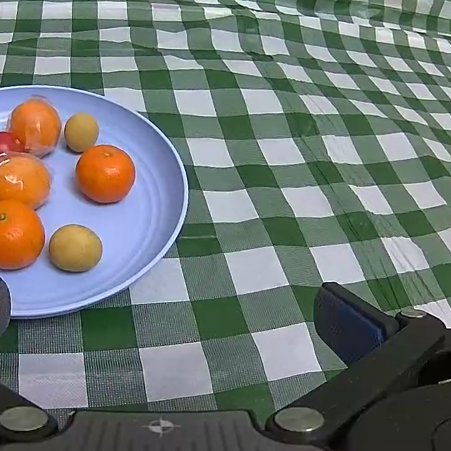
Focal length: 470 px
For someone facing the lens head-on, which arm, left or right, could reach the yellow fruit near (x=74, y=246) without crossing their body?
Answer: right
If the gripper is at the image centre, which way, left or right, must it move in the image to get away from the light blue plate near (x=136, y=229)?
Answer: right
If this photo were mirrored left to right, would the orange near (x=8, y=233) end up on the left half?
Answer: no
